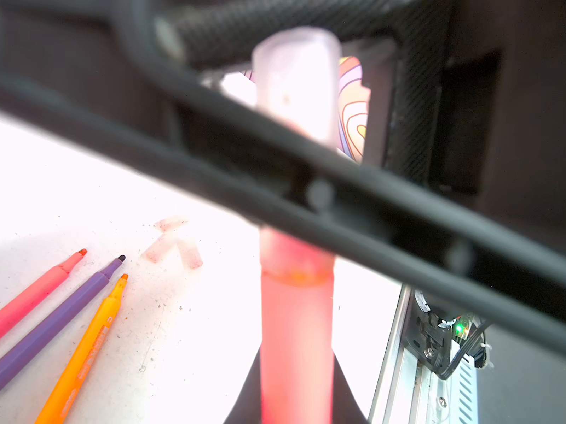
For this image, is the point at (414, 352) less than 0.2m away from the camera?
no
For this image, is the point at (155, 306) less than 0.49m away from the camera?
yes
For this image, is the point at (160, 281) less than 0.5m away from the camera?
yes
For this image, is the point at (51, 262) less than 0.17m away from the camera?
no
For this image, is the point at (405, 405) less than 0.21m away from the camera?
no
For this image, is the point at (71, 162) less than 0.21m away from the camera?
no
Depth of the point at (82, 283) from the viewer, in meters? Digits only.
0.239
